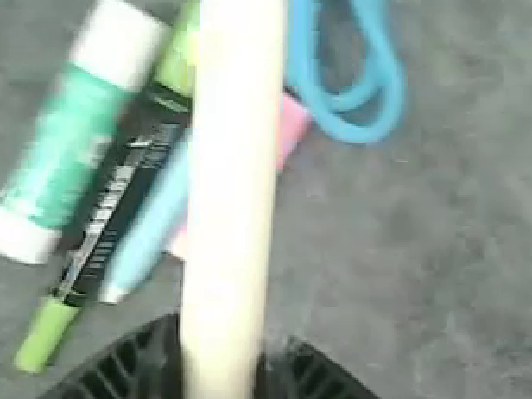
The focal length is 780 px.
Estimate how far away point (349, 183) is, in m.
0.253
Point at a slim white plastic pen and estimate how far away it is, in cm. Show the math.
Pixel: (240, 121)
Endpoints: (191, 148), (275, 155)
Span in pixels = sqrt((275 - 191)**2 + (155 - 148)**2) = 84 px
Real span ~ 1.4 cm
Depth = focal length * real span / span in pixels = 780 * 1.4 / 84 = 13.0 cm
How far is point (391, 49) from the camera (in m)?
0.245
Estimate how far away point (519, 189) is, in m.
0.258
